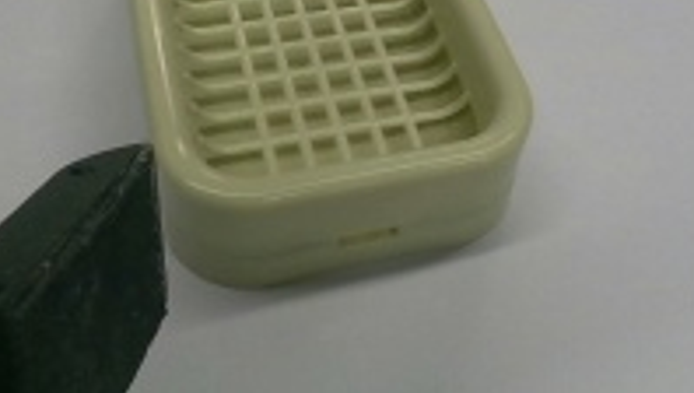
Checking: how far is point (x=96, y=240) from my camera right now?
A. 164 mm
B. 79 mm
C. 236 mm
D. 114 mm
B
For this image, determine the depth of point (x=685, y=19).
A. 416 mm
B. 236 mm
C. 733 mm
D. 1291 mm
B
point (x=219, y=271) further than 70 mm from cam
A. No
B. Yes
B
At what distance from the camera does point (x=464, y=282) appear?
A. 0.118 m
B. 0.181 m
B
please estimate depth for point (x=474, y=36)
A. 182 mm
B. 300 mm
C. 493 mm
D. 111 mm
A
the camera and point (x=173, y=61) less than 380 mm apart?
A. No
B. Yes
B
